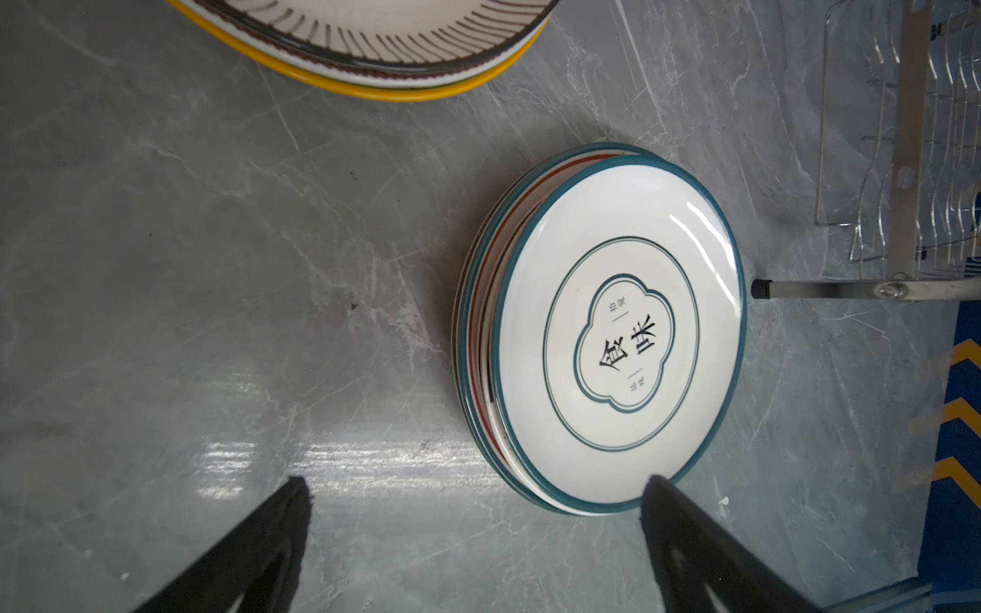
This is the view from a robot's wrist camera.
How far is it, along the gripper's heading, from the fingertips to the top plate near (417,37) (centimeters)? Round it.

11cm.

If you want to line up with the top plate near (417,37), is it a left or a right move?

Left.

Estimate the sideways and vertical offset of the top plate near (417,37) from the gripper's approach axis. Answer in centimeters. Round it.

Left by 3cm, up by 11cm.

